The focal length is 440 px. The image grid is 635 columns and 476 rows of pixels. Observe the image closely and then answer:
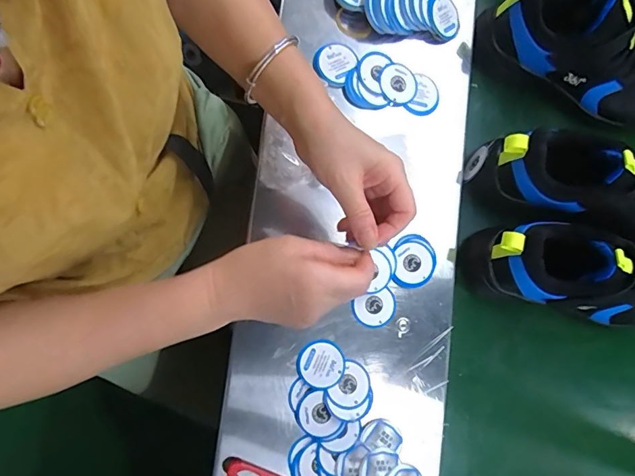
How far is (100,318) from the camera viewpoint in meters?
0.32

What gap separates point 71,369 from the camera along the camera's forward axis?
31.9 centimetres

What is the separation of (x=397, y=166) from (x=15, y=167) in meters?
0.26

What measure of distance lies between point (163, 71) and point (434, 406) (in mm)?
419

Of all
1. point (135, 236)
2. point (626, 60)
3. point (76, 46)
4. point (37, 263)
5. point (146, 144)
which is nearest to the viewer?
point (76, 46)

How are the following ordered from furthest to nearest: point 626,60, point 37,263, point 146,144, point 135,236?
point 626,60, point 135,236, point 146,144, point 37,263

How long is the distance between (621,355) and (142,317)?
581 mm

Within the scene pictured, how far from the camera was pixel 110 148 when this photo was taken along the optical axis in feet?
1.00

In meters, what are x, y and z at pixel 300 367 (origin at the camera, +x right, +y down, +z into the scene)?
(-0.017, 0.135, 0.455)

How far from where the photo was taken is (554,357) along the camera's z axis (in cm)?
54.1

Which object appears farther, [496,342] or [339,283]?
[496,342]

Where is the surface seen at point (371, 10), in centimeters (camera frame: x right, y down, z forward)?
(6.1, -25.6, 49.8)

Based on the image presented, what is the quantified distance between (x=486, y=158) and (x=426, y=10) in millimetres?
186

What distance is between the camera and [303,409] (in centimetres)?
44.9

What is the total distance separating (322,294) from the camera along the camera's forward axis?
1.043 ft

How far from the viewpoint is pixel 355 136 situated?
13.64 inches

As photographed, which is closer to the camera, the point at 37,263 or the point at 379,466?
the point at 37,263

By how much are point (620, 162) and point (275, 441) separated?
0.59 meters

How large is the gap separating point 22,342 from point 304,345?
0.25 metres

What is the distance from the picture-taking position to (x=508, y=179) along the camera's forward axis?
51.3 cm

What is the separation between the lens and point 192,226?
52.3cm

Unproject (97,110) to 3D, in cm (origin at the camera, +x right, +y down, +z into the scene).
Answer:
(-13.9, -8.0, 28.4)

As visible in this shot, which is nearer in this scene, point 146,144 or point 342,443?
point 146,144
